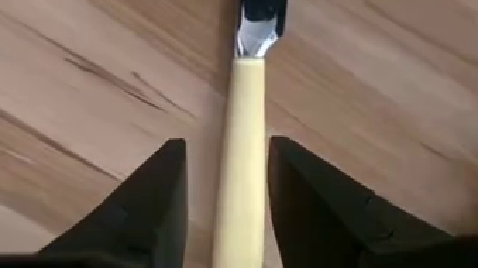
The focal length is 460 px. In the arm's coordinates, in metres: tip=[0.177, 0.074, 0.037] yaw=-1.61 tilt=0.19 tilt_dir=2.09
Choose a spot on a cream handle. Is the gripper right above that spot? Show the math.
Cream handle: pixel (237, 174)
Spot straight below the gripper: (233, 71)
Gap right in the image: about 0.004 m
Gap up in the image: about -0.039 m
Image right, in the arm's axes = (cos(yaw), sin(yaw)) = (cos(-1.61), sin(-1.61)) = (-0.039, -0.999)
Image up, in the arm's axes = (-sin(yaw), cos(yaw)) = (0.999, -0.039)
Move = gap right * image right + gap up * image up = 0.004 * (-0.039, -0.999) + (-0.039) * (0.999, -0.039) = (-0.039, -0.002) m
Target = tip + move = (0.177, 0.074) + (-0.039, -0.002) = (0.138, 0.072) m
Length of the move = sqrt((-0.039)^2 + (-0.002)^2) = 0.039 m
Lined up (within 0.02 m)? 0.039 >= 0.02, so no
